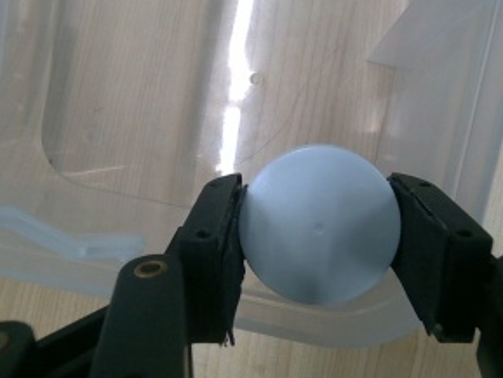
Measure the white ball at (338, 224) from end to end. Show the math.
True size ≈ 3.7 cm
Endpoints: (239, 224), (399, 224)
Size in pixels = 399 - 239 = 160 px
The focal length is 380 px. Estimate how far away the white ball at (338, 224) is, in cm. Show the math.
Depth = focal length * true size / size in pixels = 380 * 3.7 / 160 = 8.8 cm
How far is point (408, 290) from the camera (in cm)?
8.6
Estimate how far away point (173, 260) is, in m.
0.071
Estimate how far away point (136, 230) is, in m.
0.201
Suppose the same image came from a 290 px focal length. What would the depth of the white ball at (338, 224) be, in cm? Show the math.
Depth = focal length * true size / size in pixels = 290 * 3.7 / 160 = 6.7 cm
